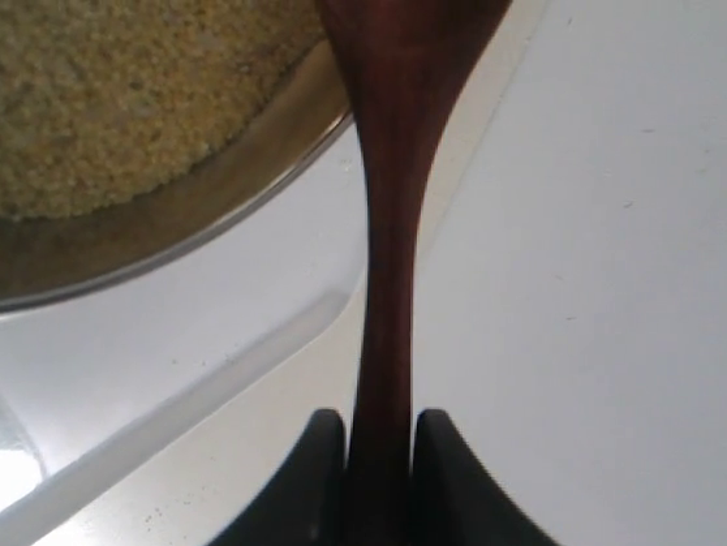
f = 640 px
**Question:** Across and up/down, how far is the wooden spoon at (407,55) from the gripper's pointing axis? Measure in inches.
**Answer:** To line the gripper up with the wooden spoon at (407,55) in its own frame, it should move 0.2 inches right and 2.8 inches up.

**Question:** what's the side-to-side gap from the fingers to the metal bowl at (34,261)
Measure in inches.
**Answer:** The lateral move that lines the hand up with the metal bowl at (34,261) is 2.1 inches left.

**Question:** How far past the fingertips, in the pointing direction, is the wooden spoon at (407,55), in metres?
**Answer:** Along where the gripper points, the separation between its tips and the wooden spoon at (407,55) is 0.019 metres.

